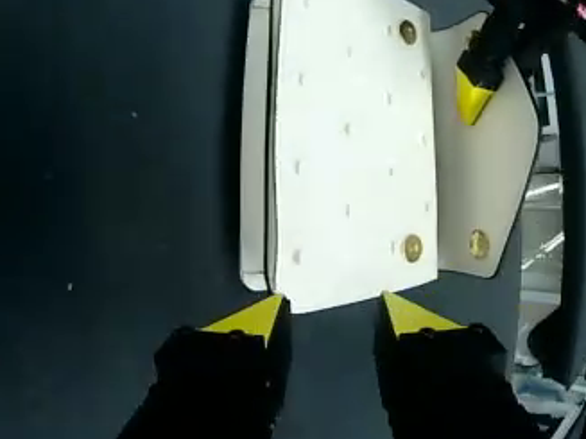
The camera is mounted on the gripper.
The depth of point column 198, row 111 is 21.4 cm.
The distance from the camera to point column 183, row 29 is 20.2 cm.
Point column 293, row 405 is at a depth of 26.7 cm.
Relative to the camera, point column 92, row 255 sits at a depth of 18.6 cm.
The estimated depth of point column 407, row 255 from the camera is 23.6 cm.
